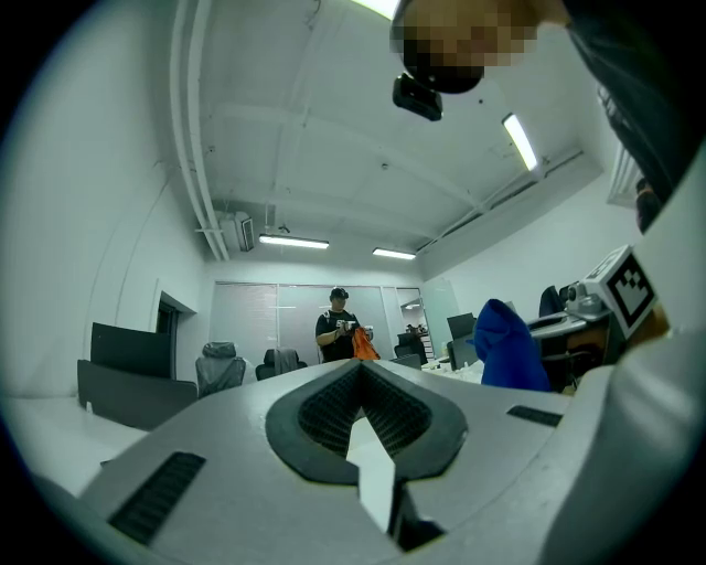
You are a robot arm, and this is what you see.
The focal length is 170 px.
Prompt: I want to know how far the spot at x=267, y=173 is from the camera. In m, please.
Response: 2.077 m from the camera.

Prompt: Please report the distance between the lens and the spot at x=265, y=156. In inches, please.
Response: Maybe 70.9 in.

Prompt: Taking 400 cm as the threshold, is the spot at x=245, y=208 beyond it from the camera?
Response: No

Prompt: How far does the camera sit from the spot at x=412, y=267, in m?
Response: Around 4.783 m.

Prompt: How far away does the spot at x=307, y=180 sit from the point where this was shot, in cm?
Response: The camera is 235.0 cm from the spot at x=307, y=180.

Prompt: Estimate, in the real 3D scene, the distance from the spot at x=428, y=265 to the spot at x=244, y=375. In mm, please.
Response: About 4811 mm.

